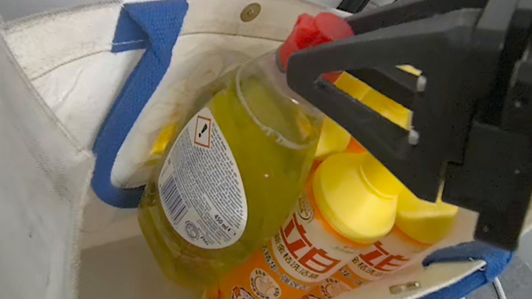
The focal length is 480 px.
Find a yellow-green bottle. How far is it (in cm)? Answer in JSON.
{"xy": [231, 174], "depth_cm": 27.9}
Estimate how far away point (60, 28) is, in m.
0.205
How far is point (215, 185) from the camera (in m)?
0.287
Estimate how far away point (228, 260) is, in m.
0.320
